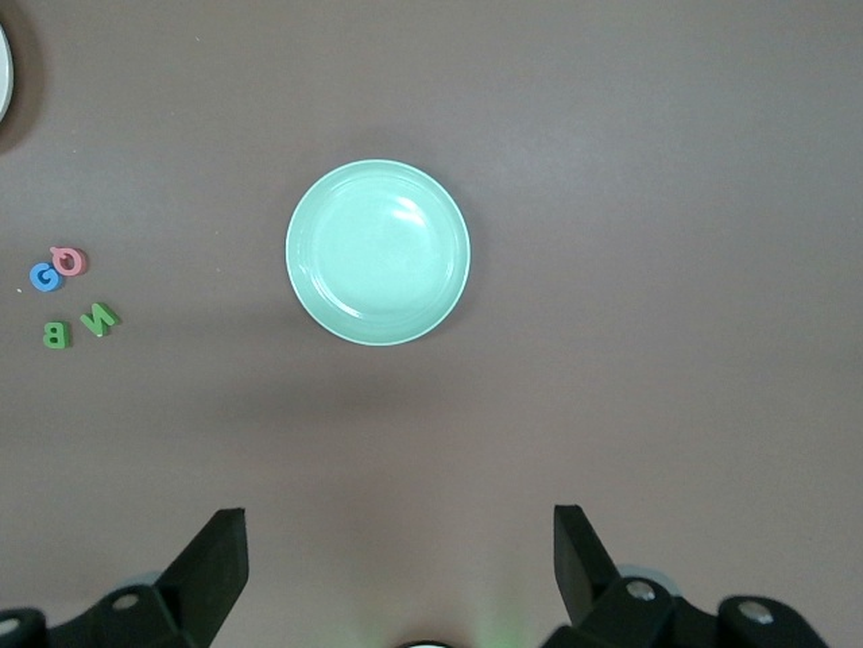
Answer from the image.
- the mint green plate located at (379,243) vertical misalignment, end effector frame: up 10.2 centimetres
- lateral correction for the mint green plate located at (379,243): left
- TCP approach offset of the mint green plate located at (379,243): 42.8 centimetres
